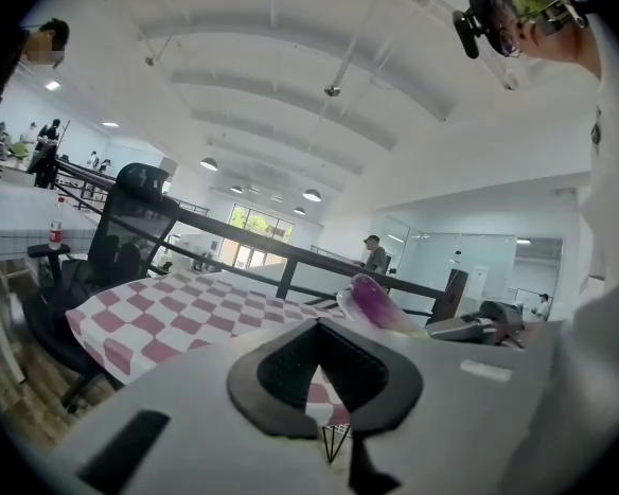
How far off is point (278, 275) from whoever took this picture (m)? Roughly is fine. 2.29m
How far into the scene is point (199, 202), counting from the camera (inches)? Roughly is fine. 217in
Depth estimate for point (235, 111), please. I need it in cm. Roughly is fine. 316cm
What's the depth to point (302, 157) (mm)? 4360mm
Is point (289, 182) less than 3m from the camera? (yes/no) no
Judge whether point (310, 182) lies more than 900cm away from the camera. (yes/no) no
